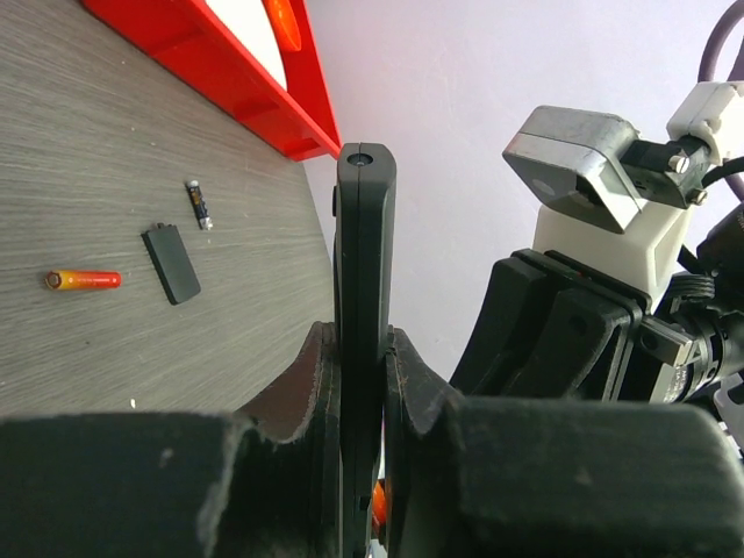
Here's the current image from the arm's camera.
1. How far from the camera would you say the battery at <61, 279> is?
Close to 9.2 in.
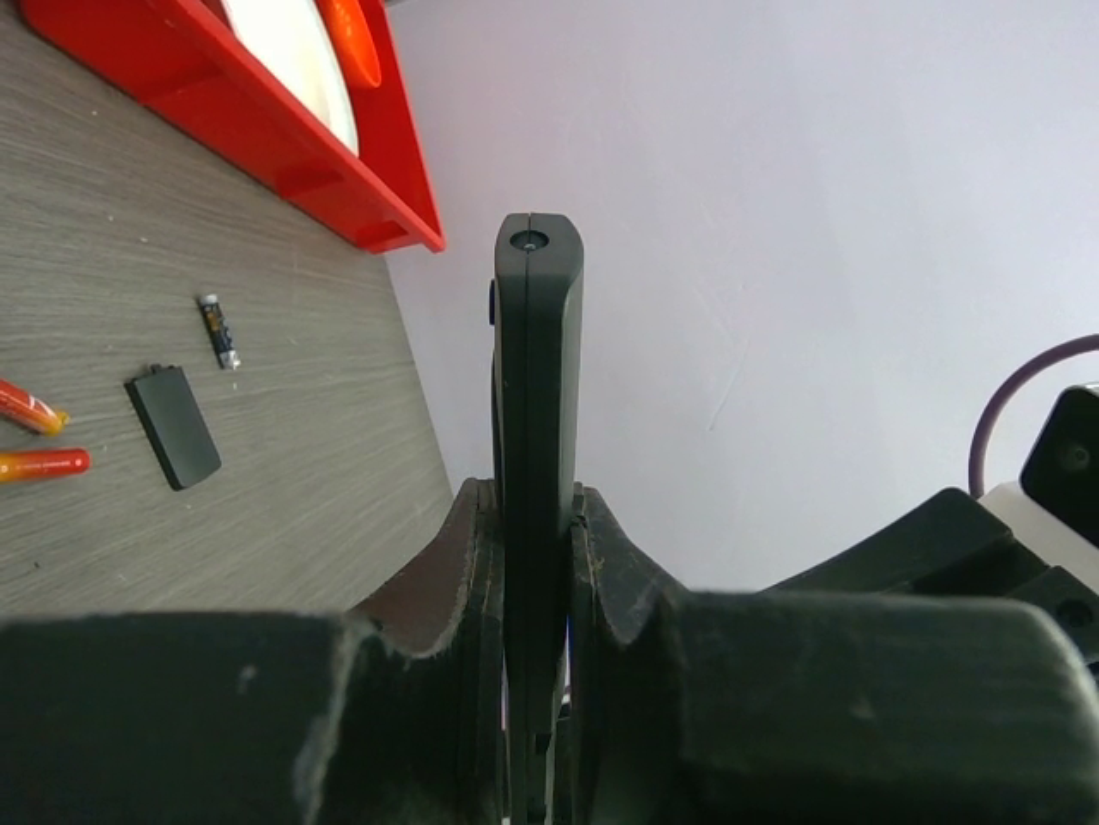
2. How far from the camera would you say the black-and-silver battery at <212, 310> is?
Close to 14.8 in.
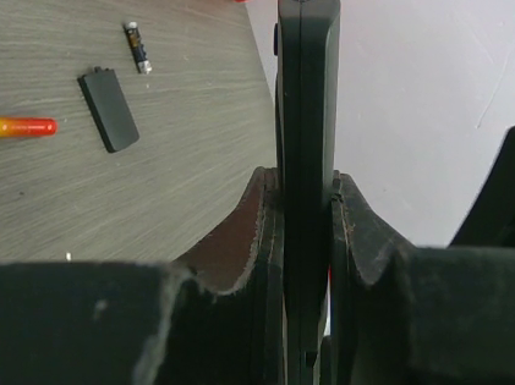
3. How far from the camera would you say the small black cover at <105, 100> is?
Close to 13.1 in.
